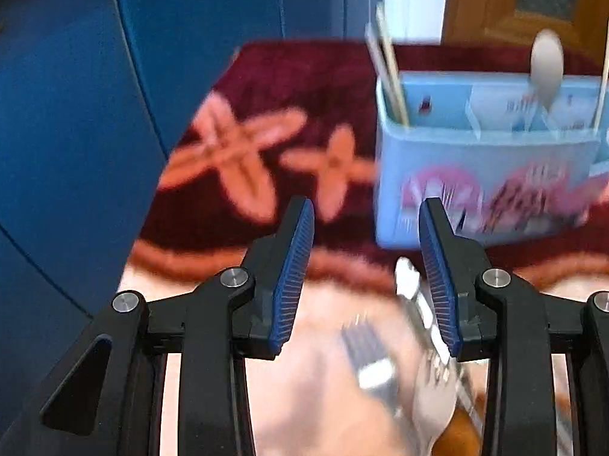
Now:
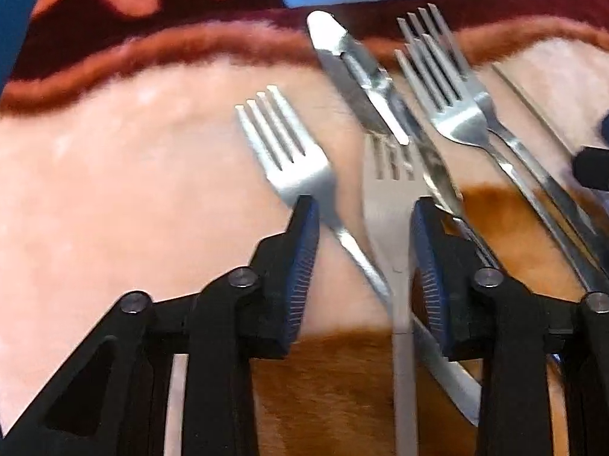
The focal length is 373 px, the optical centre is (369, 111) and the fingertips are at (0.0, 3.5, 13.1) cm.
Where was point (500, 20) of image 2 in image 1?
[535, 264]
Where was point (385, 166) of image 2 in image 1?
[431, 377]
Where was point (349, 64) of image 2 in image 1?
[418, 306]
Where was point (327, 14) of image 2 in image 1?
[409, 262]
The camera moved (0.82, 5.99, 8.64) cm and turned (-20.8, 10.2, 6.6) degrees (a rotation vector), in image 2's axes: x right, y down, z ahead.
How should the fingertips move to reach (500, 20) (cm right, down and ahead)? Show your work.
Same point in image 1: (535, 264)
Lens distortion: too large to triangulate
Depth ≈ 20.3 cm
Right of the camera ≈ 7.6 cm
Down from the camera ≈ -5.3 cm
From the fingertips = (right, down, depth) - fingertips = (7.6, -5.3, 20.3) - (0.0, 3.5, 13.1) = (7.6, -8.8, 7.2) cm
Between the fingers? no
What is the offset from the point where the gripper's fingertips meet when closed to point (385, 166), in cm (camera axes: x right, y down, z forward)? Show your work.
Same point in image 1: (431, 377)
Lens distortion: too large to triangulate
Depth ≈ 14.1 cm
Right of the camera = (x - centre x) × depth / focal length = (385 - 369) × 14.1 / 373 = 0.6 cm
Down from the camera = (y - centre y) × depth / focal length = (166 - 111) × 14.1 / 373 = 2.1 cm
From the fingertips = (right, down, depth) - fingertips = (0.6, 2.1, 14.1) - (0.0, 3.5, 13.1) = (0.6, -1.4, 1.0) cm
Between the fingers? maybe
